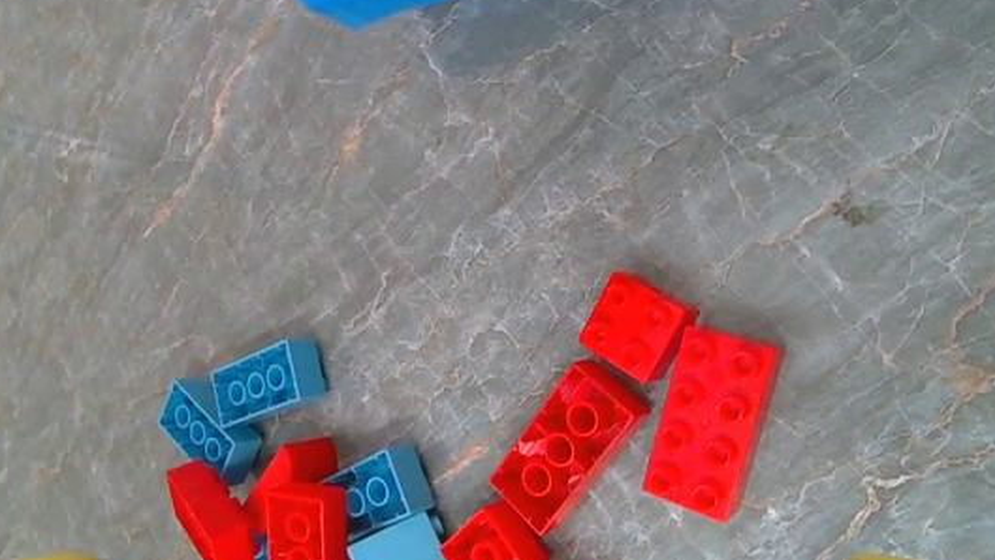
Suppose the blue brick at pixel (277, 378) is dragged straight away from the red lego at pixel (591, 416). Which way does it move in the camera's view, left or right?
left
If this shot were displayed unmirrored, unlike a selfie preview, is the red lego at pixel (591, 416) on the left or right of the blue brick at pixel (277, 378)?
right
